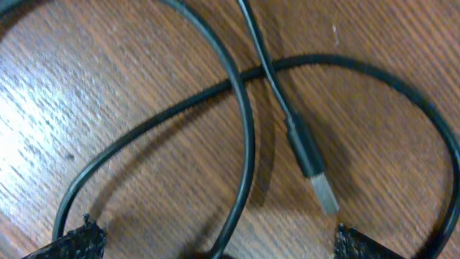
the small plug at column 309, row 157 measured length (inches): 1.5
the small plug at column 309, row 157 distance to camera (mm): 89
